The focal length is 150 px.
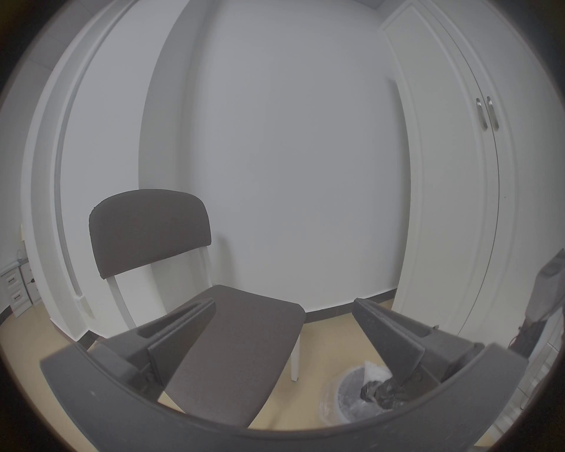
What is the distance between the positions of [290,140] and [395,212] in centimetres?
74.7

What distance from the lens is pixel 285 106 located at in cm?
61.2

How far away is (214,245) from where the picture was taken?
68.7 centimetres

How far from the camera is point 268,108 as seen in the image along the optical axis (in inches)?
23.77

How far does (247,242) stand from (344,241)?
504mm

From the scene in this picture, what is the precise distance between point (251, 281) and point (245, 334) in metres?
0.44

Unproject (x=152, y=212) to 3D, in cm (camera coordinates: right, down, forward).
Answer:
(-36.6, -3.8, 34.4)

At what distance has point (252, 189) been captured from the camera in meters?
0.67

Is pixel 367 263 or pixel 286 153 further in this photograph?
pixel 367 263

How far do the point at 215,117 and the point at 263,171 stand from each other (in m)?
0.35

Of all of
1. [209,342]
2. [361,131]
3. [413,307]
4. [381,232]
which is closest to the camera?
[209,342]

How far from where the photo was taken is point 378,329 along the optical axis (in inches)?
2.32

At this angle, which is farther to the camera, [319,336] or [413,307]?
[319,336]

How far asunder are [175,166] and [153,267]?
1.425 feet

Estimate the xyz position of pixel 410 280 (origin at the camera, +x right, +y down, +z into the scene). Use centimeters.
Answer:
(62.1, 26.3, 58.2)

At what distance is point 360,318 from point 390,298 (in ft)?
4.12

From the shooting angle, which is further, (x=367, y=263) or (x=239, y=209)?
(x=367, y=263)

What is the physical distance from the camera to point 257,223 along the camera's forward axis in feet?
2.30

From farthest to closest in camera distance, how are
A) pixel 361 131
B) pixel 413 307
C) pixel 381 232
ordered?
pixel 381 232 > pixel 361 131 > pixel 413 307

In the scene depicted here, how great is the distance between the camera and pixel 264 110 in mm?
603

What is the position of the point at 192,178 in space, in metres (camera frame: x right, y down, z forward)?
(-0.415, -0.219, 0.617)

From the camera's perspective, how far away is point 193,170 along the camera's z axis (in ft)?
2.01

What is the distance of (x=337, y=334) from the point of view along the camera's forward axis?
2.410 ft
